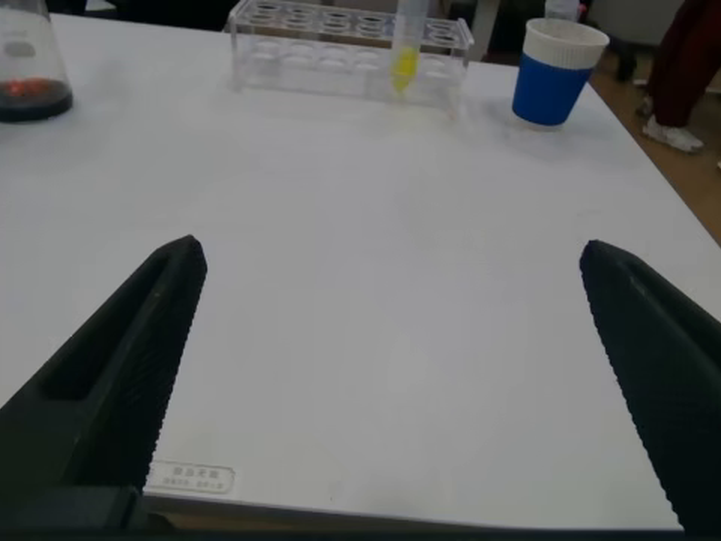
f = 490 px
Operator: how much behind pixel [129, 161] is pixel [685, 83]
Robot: 1.643 meters
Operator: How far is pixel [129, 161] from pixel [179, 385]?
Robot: 0.227 meters
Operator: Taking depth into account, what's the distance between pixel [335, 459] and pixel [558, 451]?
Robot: 0.114 meters
